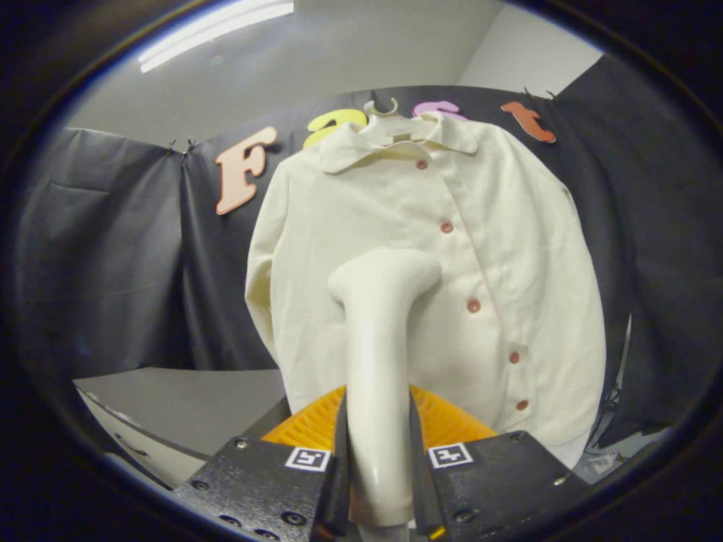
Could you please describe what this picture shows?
A robot gripper holds a smooth white handheld tool in front of a cream buttoned shirt on a hanger, with dark curtains and colourful letters behind it.
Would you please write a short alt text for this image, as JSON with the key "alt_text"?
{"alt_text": "Fisheye view of a gripper holding a white tool up to a cream shirt hanging before a dark curtain"}
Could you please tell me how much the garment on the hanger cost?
I can't tell its price from the photo.
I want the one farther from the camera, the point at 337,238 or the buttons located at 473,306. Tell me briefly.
Looks like the point at 337,238.
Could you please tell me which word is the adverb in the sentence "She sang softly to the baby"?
The adverb is "softly".
